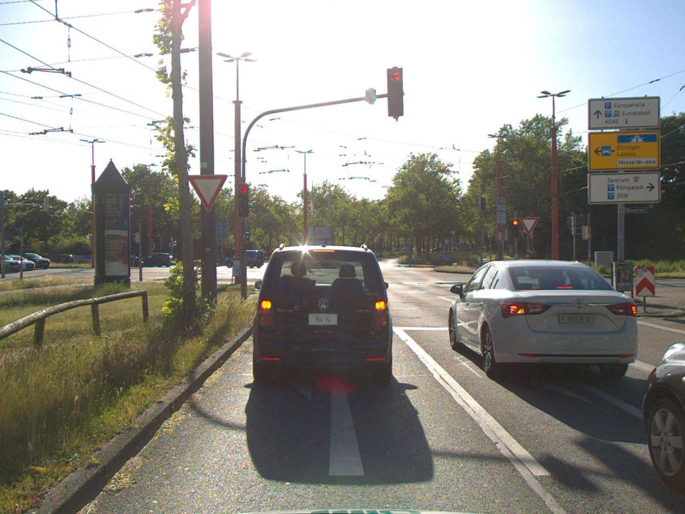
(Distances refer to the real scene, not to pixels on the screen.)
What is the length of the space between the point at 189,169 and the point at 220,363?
4383 mm

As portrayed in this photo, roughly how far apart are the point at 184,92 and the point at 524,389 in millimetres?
7839

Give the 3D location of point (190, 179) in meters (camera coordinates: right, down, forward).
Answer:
(-3.05, -1.49, 13.85)

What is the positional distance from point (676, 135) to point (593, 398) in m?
66.1

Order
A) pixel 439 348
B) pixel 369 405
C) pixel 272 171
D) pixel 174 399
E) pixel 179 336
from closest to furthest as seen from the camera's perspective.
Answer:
pixel 174 399 → pixel 369 405 → pixel 179 336 → pixel 439 348 → pixel 272 171

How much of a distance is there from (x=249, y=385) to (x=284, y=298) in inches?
43.5

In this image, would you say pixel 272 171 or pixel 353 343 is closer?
pixel 353 343

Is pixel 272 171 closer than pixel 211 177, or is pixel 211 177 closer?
pixel 211 177

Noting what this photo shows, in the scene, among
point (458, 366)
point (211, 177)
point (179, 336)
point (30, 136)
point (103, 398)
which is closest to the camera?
point (103, 398)

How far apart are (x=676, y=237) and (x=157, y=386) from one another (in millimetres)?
68211

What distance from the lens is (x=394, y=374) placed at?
850 cm

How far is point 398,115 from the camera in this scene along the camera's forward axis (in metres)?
16.9

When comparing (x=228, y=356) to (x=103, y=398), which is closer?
(x=103, y=398)

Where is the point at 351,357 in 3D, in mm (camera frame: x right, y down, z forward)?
(104, 1103, 7958)

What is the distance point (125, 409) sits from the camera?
6.09 metres

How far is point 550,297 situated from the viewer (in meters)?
8.21

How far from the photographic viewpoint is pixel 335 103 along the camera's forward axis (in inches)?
688

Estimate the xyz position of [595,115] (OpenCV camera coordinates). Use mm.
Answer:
(8219, -4376, 22562)

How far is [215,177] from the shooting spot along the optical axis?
568 inches

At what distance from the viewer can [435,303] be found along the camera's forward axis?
23.2 metres

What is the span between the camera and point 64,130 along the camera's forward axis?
2143cm

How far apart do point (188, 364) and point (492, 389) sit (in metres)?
3.74

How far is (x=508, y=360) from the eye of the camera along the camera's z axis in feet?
28.1
